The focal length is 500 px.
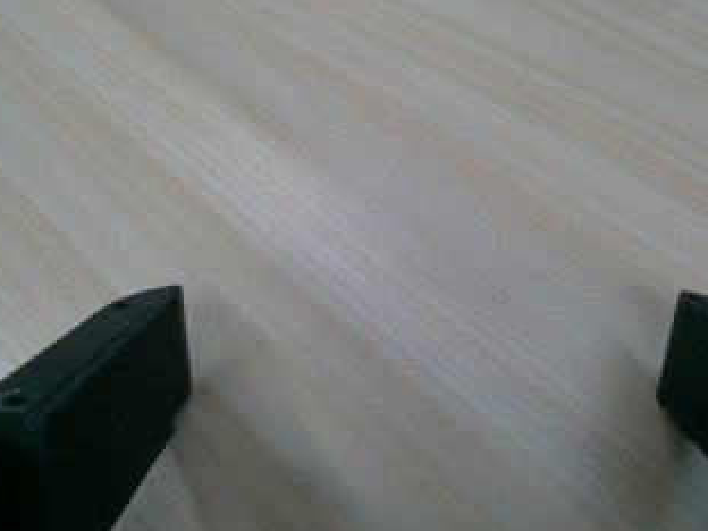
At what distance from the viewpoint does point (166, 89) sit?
0.136m

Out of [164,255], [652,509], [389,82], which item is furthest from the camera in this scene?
[389,82]

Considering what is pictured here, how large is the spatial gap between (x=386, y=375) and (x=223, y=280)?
0.041 metres

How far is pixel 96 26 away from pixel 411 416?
144 mm

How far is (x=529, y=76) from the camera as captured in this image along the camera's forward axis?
0.441ft

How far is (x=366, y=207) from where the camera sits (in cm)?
11.7

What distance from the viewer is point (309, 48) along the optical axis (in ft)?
0.464

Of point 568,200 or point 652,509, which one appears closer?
point 652,509

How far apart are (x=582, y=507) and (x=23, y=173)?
0.145 m

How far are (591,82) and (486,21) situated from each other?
36mm

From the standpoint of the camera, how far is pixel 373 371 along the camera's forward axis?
3.90 inches

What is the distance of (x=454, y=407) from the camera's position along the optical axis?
9.5cm

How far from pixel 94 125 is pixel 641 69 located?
0.491 feet

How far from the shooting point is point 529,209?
0.115m

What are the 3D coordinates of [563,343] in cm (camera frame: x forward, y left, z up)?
(10.0, -4.4, -1.6)

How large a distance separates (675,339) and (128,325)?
8.5 centimetres

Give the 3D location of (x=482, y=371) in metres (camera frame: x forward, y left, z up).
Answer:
(0.098, -0.026, -0.021)

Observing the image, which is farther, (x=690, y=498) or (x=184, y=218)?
(x=184, y=218)

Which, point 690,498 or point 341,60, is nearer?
point 690,498

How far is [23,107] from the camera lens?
0.443 feet

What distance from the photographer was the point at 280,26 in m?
0.147

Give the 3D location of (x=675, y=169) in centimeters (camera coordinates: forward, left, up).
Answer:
(11.9, -8.0, 2.4)

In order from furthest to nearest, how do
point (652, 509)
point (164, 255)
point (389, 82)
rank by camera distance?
point (389, 82), point (164, 255), point (652, 509)
